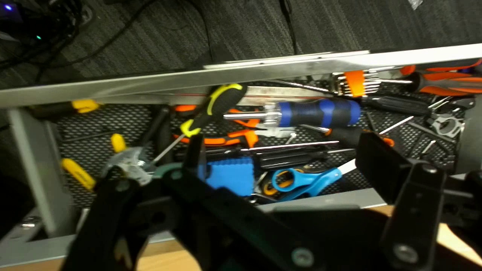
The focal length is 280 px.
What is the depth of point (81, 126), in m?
0.398
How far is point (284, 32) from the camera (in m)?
1.058
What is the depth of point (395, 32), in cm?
111.1
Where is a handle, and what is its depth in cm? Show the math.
Pixel: (333, 112)
Opposite edges: (281, 113), (360, 112)
Span in the image = √((360 − 281)² + (113 − 112)²) = 79 px
True span ≈ 12.2 cm
Distance from the camera = focal length × true span / span in the image = 280 × 12.2 / 79 = 43.2 cm
